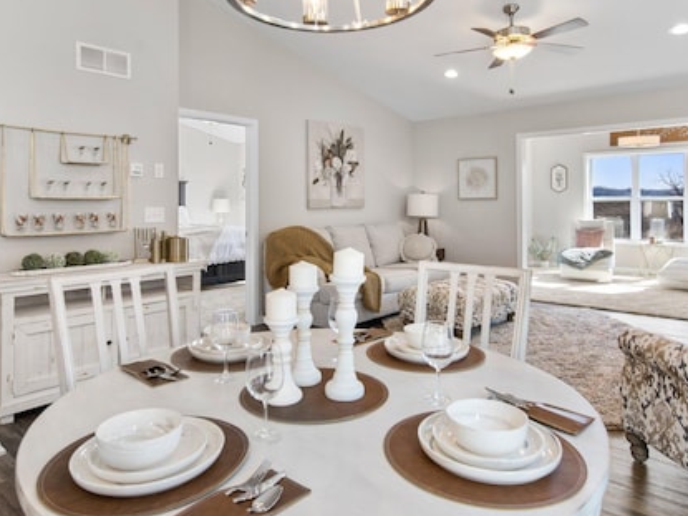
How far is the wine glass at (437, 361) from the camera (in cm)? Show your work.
Opposite edges: (437, 322), (437, 407)
True size ≈ 21.1 cm
Size in pixels = 407 - 322 = 85 px
Focal length ≈ 520 px
Depth = focal length × true size / size in pixels = 520 × 21.1 / 85 = 129.1 cm
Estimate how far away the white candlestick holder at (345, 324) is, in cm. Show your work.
Opposite edges: (345, 281), (344, 403)
True size ≈ 31.6 cm
Size in pixels = √((345 - 344)² + (403 - 281)²) = 122 px
Depth = focal length × true size / size in pixels = 520 × 31.6 / 122 = 134.7 cm
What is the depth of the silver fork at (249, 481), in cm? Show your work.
Opposite edges: (227, 495), (271, 465)
True size ≈ 9.8 cm
Size in pixels = √((271 - 227)² + (495 - 465)²) = 53 px
Depth = focal length × true size / size in pixels = 520 × 9.8 / 53 = 96.2 cm
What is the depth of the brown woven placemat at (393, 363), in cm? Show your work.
Opposite edges: (365, 354), (485, 360)
True size ≈ 37.9 cm
Size in pixels = √((485 - 365)² + (360 - 354)²) = 120 px
Depth = focal length × true size / size in pixels = 520 × 37.9 / 120 = 164.2 cm
